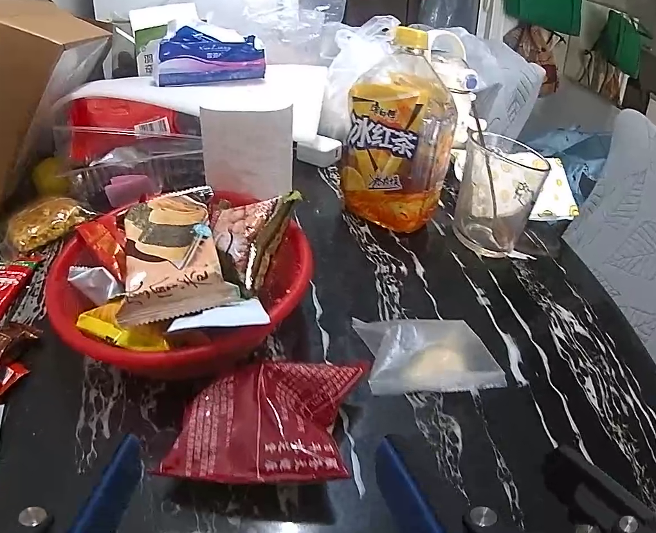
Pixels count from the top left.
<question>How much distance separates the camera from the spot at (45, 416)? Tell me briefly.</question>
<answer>Close to 19.3 cm.</answer>
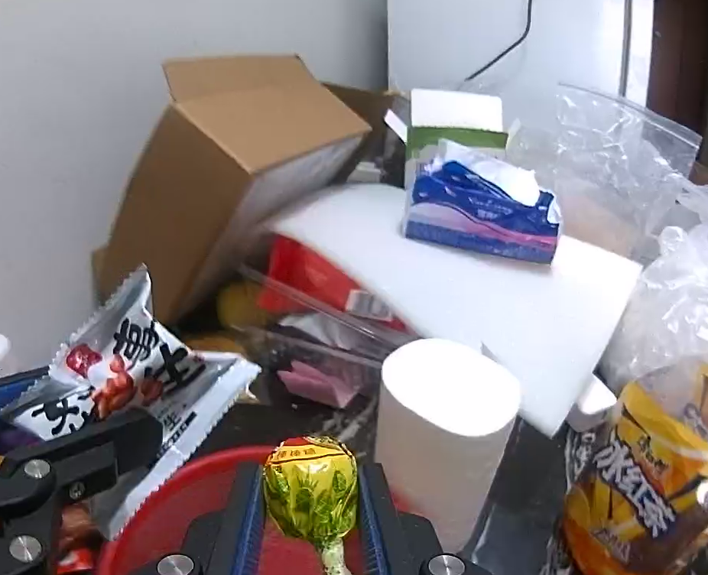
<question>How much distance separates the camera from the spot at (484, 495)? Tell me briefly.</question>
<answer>Close to 24.6 cm.</answer>
